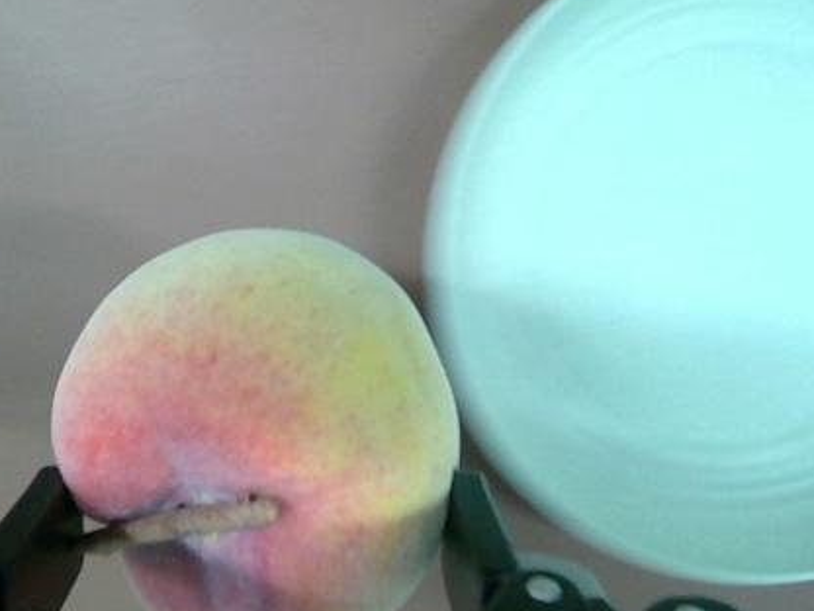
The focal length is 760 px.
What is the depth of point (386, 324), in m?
0.143
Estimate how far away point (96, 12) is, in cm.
28.1
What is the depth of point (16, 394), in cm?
28.8
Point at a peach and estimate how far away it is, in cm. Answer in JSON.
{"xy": [259, 365], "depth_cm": 13.0}
